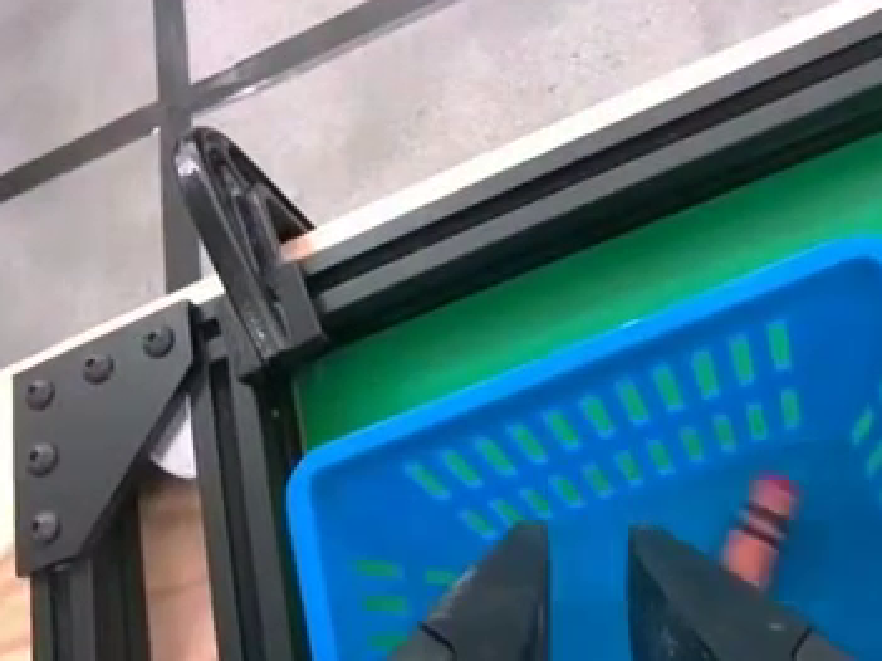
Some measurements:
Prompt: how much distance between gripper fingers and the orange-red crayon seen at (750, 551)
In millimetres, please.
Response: Looks like 69 mm.

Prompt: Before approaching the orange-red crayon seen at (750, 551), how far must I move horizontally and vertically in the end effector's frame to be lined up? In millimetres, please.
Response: Go 38 mm right and 28 mm down.

